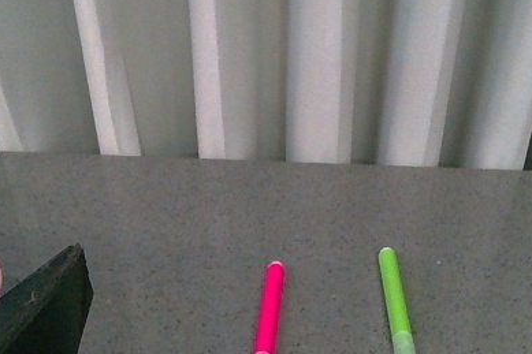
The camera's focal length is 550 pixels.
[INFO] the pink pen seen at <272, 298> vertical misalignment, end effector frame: down: 26 centimetres
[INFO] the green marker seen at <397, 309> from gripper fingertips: 36 centimetres
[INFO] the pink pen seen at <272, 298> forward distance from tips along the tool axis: 24 centimetres
